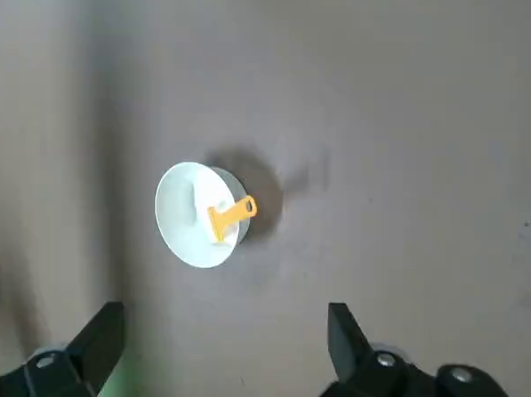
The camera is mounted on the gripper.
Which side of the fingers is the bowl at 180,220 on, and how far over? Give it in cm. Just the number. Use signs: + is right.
-7.5
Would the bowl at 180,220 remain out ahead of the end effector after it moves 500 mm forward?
no
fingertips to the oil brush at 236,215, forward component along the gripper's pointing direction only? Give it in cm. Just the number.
18.4
